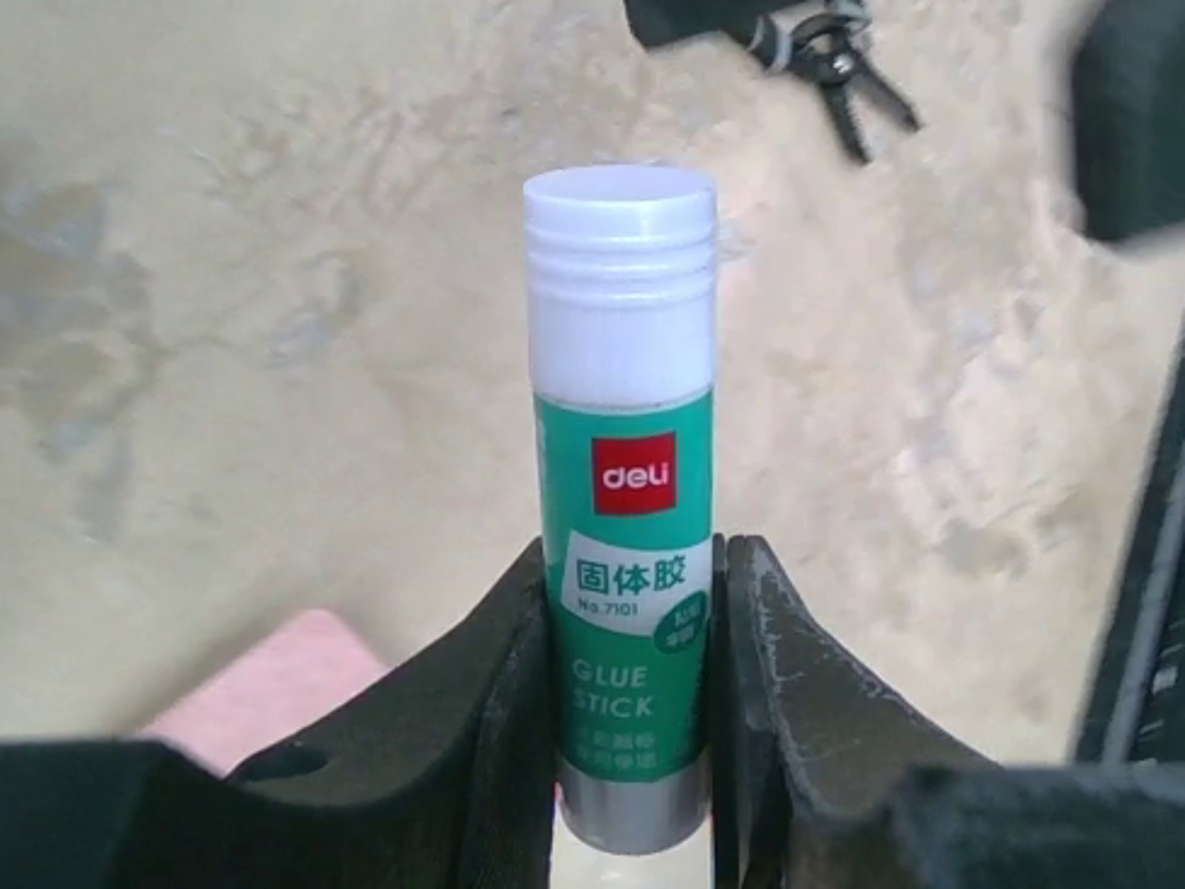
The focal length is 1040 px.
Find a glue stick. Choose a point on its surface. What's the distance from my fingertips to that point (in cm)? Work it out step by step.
Where the fingertips would meet: at (657, 553), depth ≈ 14.8 cm
Glue stick: at (624, 221), depth ≈ 9.8 cm
Ahead = object depth − fingertip depth = 9.8 − 14.8 = -5.0 cm
Right of the fingertips ≈ -0.1 cm
Down from the fingertips ≈ -3.9 cm
Distance = √(ahead² + right² + down²) = √((-5.0)² + (-0.1)² + (-3.9)²) = 6.3 cm
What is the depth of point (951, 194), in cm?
51.5
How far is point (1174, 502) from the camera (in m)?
0.529
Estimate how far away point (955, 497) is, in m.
0.463
